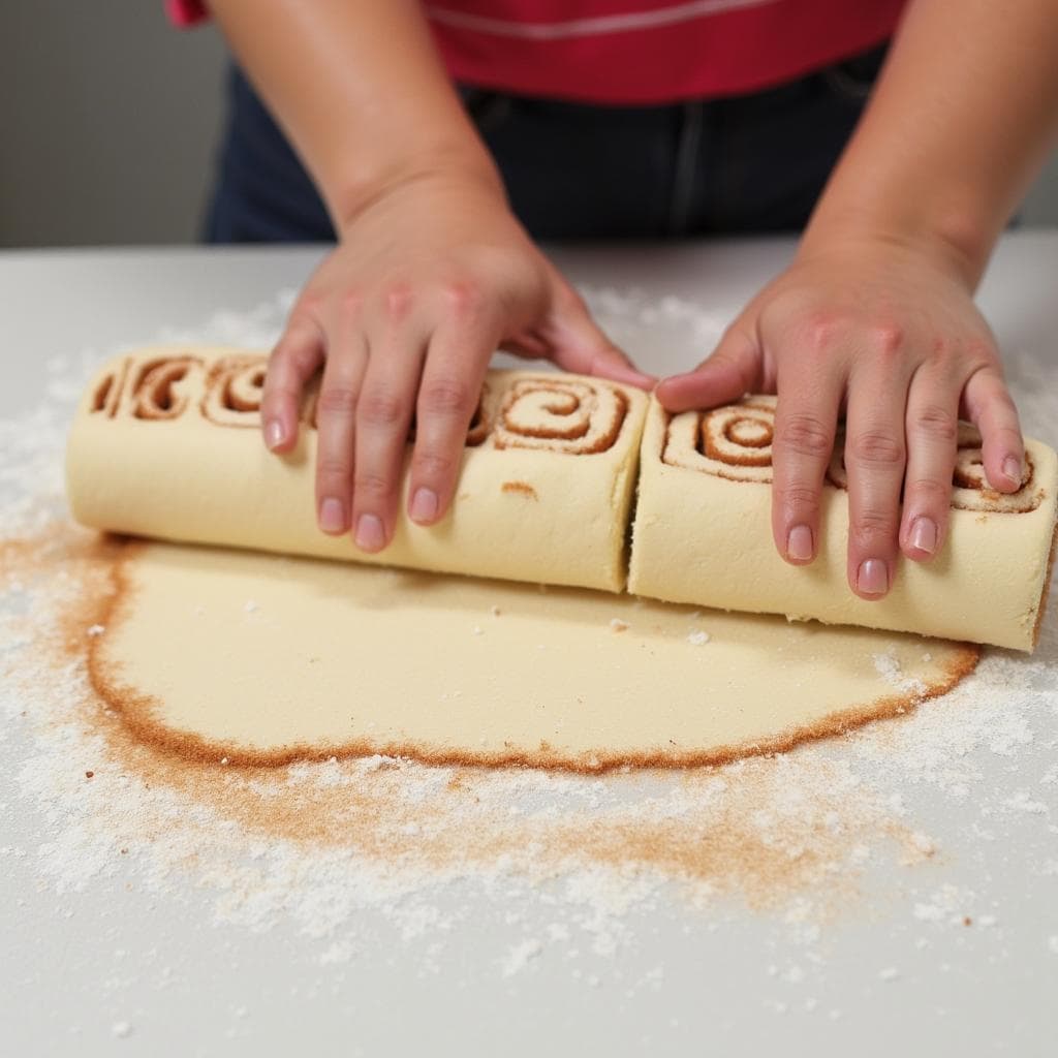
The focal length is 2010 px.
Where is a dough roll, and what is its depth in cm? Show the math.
Position in the image: (266, 499)
Endpoints: (71, 444), (629, 495)
Apparent span = √((629 - 71)² + (495 - 444)²) = 560 px
Actual span ≈ 22.2 cm
Distance from the camera = focal length · actual span / apparent span = 2010 · 22.2 / 560 = 79.7 cm
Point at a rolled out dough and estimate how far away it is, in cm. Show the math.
Position in the image: (471, 664)
Endpoints: (96, 646), (966, 671)
Apparent span = √((966 - 96)² + (671 - 646)²) = 870 px
Actual span ≈ 32.5 cm
Distance from the camera = focal length · actual span / apparent span = 2010 · 32.5 / 870 = 75.1 cm
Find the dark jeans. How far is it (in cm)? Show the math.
Position in the image: (591, 163)
Endpoints: (216, 184), (840, 147)
Apparent span = √((840 - 216)² + (184 - 147)²) = 625 px
Actual span ≈ 31.1 cm
Distance from the camera = focal length · actual span / apparent span = 2010 · 31.1 / 625 = 100.0 cm
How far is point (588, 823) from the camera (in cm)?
68.4
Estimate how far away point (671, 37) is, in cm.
91.2
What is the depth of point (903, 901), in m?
0.65
